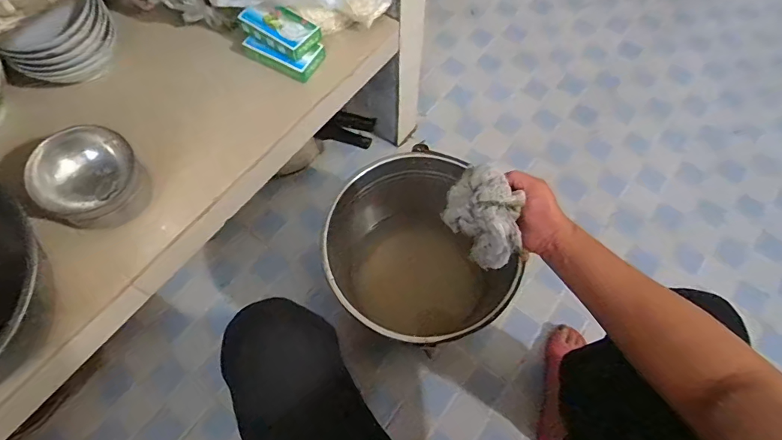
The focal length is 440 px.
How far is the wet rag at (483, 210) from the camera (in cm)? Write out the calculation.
Edge pixels: (484, 164), (484, 269)
True size ≈ 12.6 cm
Apparent size = 269 − 164 = 105 px
Distance from the camera = focal length × true size ÷ apparent size = 440 × 12.6 ÷ 105 = 52.8 cm
